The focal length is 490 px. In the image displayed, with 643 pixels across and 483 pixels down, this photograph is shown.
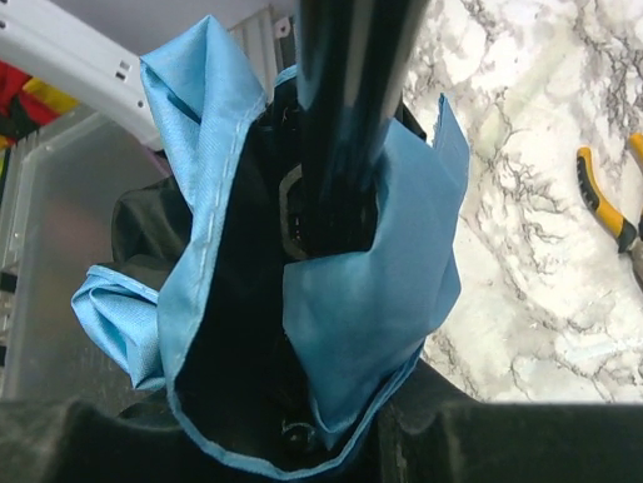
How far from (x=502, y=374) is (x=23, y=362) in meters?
0.65

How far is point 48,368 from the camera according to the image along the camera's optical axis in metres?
0.67

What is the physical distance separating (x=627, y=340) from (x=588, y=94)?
0.740ft

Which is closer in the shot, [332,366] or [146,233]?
[332,366]

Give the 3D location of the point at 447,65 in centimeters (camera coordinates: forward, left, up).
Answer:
(52.9, -13.7, 19.0)

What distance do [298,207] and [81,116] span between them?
915 mm

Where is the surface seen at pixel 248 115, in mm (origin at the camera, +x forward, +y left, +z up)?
(80, 12, 20)

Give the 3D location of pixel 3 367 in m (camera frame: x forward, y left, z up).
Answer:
(0.722, 0.461, -0.182)

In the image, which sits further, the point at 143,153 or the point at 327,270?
the point at 143,153

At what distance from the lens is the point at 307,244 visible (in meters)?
0.08

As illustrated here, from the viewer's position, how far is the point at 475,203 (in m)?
0.46

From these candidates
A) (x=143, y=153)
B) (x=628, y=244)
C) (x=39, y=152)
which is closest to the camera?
(x=628, y=244)

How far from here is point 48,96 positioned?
1839 mm

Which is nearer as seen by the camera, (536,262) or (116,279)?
(116,279)

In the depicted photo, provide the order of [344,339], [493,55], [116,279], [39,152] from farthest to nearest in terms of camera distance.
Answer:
[39,152], [493,55], [116,279], [344,339]

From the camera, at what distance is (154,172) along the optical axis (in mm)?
709

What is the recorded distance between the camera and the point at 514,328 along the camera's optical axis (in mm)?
399

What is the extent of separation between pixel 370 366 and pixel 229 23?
0.77m

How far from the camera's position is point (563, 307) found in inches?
15.18

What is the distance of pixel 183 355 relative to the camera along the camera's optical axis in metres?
0.07

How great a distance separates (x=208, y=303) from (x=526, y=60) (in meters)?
0.51

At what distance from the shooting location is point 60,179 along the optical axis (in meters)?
0.83
